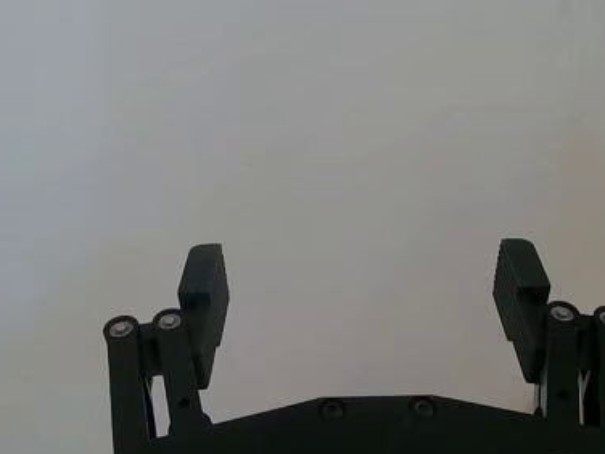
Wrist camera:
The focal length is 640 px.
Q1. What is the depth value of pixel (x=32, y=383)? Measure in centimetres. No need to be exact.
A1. Close to 29 cm.

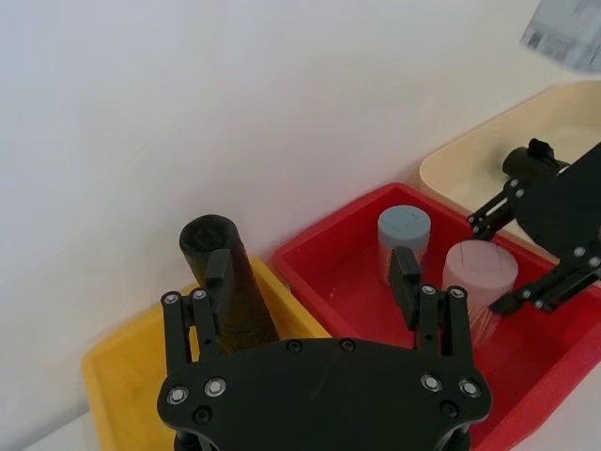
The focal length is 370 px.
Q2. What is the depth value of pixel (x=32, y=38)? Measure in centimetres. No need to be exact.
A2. Close to 21 cm.

